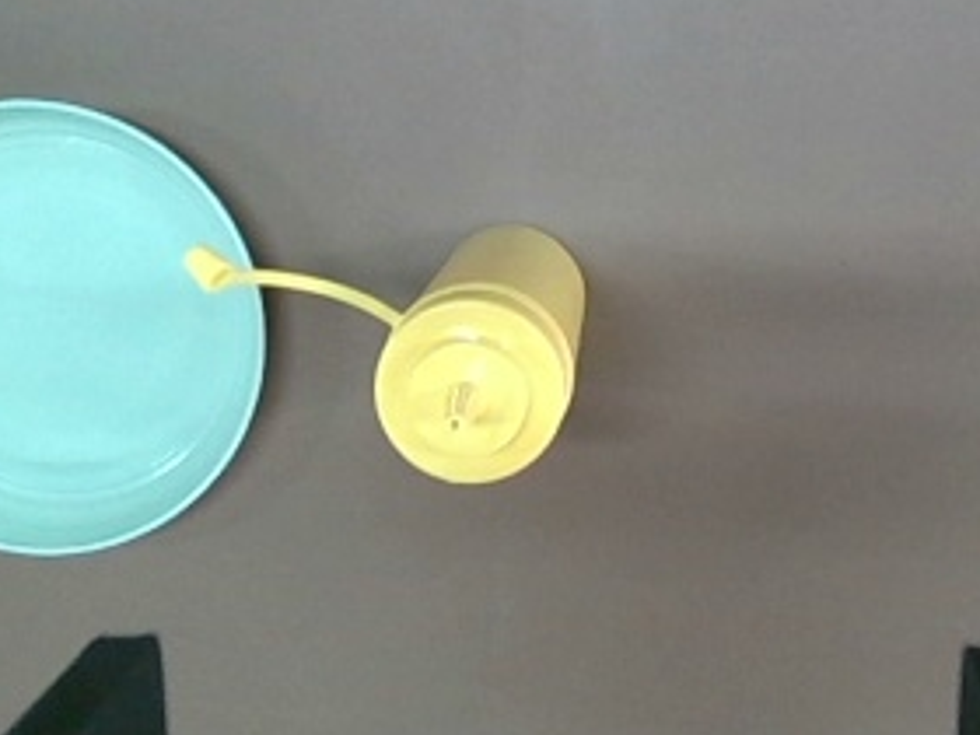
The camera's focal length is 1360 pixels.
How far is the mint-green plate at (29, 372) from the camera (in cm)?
59.5
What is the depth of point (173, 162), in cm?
56.9
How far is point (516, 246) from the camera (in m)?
0.544
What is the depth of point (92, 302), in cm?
59.2
